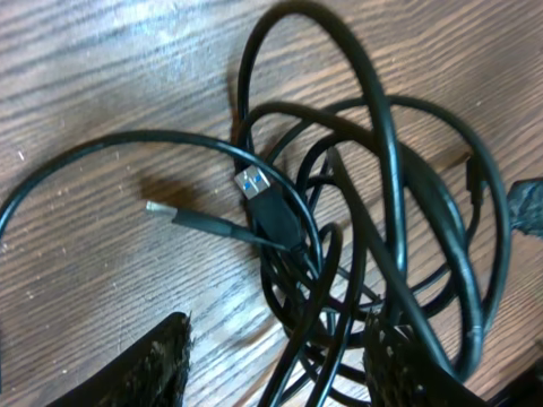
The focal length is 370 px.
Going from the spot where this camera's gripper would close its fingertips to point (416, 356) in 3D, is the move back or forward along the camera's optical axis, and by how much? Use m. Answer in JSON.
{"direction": "back", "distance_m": 0.025}

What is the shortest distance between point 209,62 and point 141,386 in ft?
0.440

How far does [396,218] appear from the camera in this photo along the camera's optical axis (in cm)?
8.4

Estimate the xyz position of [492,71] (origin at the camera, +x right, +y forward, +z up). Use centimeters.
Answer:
(12.7, 20.5, 7.6)

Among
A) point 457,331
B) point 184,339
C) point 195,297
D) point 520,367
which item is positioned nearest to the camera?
point 184,339

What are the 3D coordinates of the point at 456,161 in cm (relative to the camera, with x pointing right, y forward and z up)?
(11.0, 21.4, 2.5)

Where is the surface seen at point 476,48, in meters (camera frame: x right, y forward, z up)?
(0.113, 0.198, 0.086)

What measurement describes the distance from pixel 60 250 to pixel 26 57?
0.259ft

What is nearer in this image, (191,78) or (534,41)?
(191,78)

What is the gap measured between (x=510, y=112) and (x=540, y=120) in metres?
0.026

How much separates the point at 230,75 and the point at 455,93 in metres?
0.127

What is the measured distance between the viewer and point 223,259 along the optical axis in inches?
7.31

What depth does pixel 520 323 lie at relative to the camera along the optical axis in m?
0.269

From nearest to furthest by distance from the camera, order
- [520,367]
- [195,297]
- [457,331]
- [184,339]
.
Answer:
1. [184,339]
2. [195,297]
3. [457,331]
4. [520,367]

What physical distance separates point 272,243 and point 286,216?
1.6 centimetres

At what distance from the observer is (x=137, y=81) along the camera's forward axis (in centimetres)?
15.4

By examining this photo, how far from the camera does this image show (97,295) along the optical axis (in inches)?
6.77

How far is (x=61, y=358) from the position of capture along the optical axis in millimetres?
174

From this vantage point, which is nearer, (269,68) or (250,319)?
(269,68)

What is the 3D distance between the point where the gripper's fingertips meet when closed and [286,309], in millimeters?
87

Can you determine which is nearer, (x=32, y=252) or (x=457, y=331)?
(x=32, y=252)

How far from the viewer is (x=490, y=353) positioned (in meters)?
0.265

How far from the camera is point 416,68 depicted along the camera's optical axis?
7.50 inches

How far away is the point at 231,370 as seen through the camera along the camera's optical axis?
203mm

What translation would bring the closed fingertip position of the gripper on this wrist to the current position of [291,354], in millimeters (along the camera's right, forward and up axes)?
(4, 21, -14)

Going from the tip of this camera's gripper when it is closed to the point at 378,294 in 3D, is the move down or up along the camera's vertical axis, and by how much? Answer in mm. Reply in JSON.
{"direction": "down", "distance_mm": 21}

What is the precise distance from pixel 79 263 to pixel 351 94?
0.496 feet
